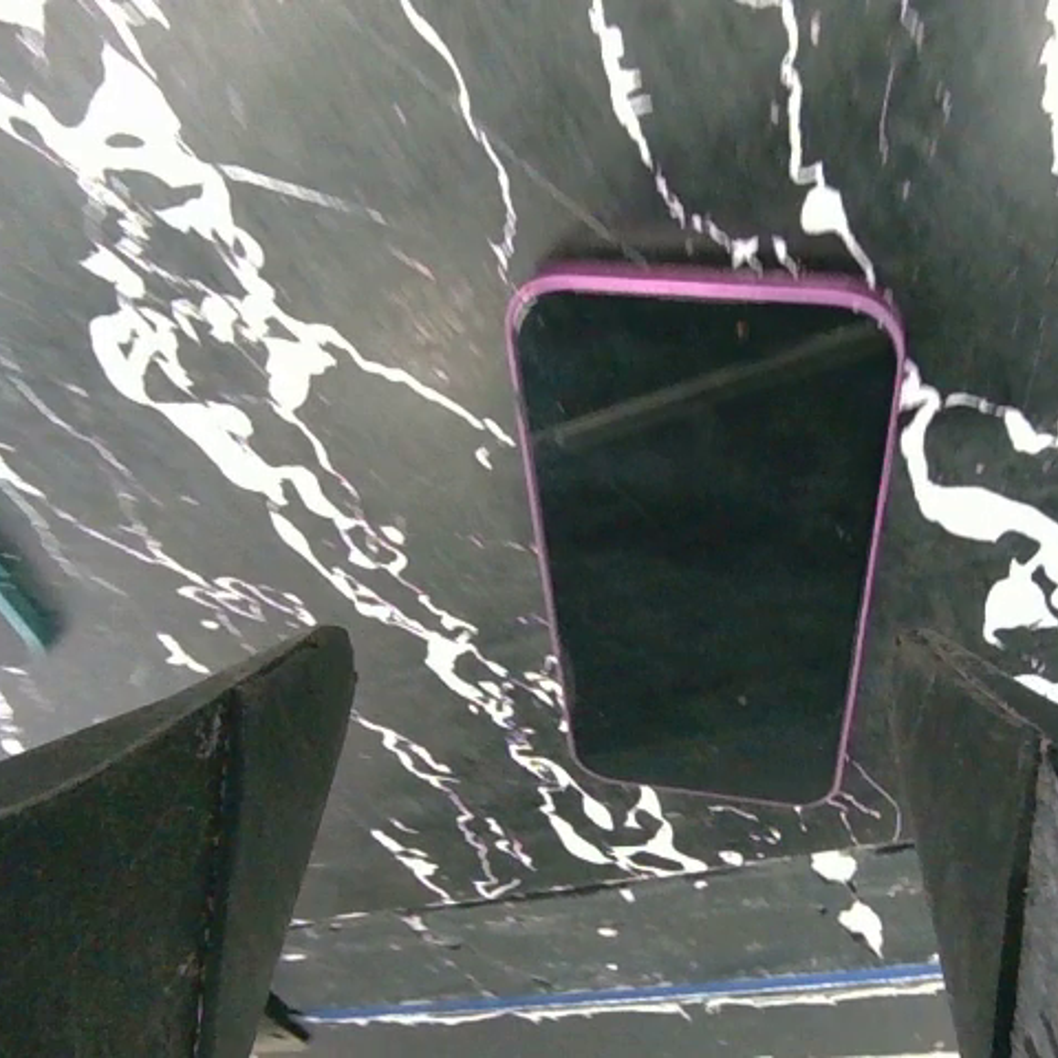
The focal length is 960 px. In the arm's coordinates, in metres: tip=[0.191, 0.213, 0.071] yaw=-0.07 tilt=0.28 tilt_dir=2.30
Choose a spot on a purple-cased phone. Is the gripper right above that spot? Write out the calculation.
Purple-cased phone: pixel (640, 281)
Spot straight below the gripper: (674, 464)
Error right in the picture ≈ -0.007 m
Error up in the picture ≈ 0.039 m
Picture right, in the arm's axes = (cos(yaw), sin(yaw)) = (cos(-0.07), sin(-0.07)) = (0.998, -0.070)
Picture up, in the arm's axes = (-sin(yaw), cos(yaw)) = (0.070, 0.998)
Move = error right × picture right + error up × picture up = -0.007 × (0.998, -0.070) + 0.039 × (0.070, 0.998) = (-0.004, 0.039) m
New position = tip + move = (0.191, 0.213) + (-0.004, 0.039) = (0.187, 0.252) m
Length of the move = √((-0.004)² + 0.039²) = 0.039 m
Lined up (within 0.02 m)? 0.039 ≥ 0.02, so no
